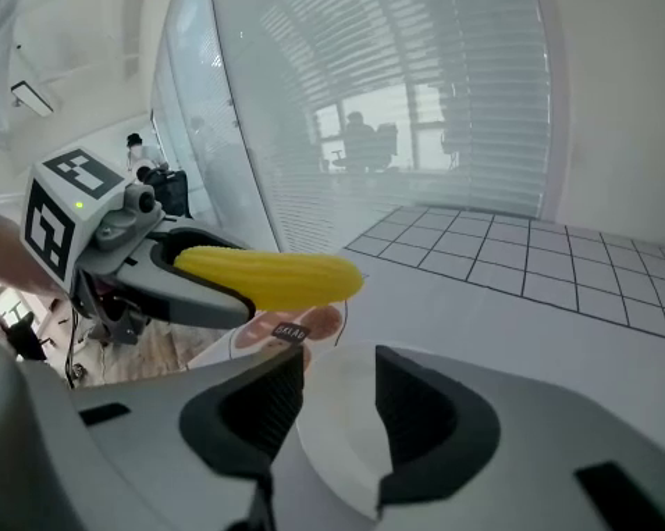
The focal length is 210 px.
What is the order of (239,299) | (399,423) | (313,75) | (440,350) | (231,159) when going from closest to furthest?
(399,423)
(239,299)
(440,350)
(313,75)
(231,159)

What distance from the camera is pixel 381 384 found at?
0.093 m

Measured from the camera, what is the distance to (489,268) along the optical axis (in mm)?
235

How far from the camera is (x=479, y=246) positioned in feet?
0.906

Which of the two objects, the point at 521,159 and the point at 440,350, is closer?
the point at 440,350

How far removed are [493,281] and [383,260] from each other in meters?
0.155

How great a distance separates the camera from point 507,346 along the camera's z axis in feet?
0.502

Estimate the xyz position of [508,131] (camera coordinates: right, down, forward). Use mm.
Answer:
(317, -235, 262)

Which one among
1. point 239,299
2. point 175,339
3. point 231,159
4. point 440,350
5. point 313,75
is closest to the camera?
point 239,299

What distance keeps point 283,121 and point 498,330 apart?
81.0cm

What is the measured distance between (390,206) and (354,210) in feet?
0.447

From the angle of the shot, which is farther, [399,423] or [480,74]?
[480,74]

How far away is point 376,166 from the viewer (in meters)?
0.503

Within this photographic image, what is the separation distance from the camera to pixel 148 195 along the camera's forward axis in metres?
0.128

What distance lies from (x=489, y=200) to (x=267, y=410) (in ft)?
1.602

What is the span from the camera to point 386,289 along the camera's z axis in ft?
0.858

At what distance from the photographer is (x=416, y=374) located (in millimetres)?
69

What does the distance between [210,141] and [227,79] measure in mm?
548

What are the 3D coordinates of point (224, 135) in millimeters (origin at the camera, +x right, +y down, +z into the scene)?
(-606, -710, 964)

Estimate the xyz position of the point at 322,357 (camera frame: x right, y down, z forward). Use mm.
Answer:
(-10, 84, 184)

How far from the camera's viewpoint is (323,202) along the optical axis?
2.383 ft

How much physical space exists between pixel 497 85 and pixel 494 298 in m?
0.365

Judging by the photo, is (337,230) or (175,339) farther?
(175,339)
